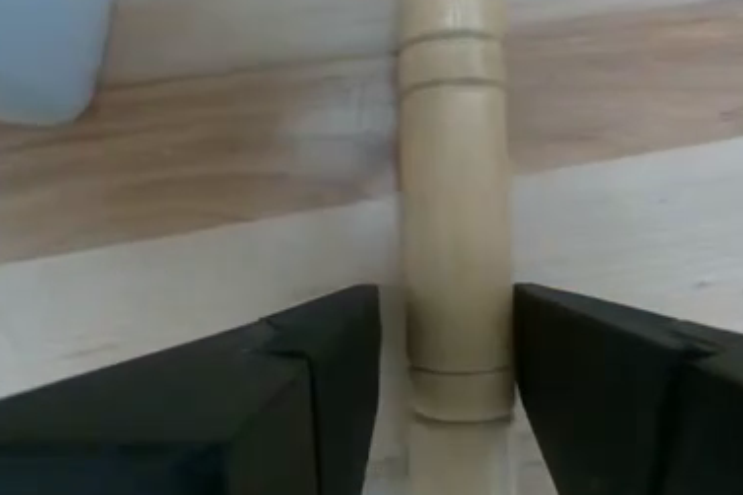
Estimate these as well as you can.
Looking through the wrist camera, the vertical separation between the gripper's forward line and the handle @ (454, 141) is 31 mm up.
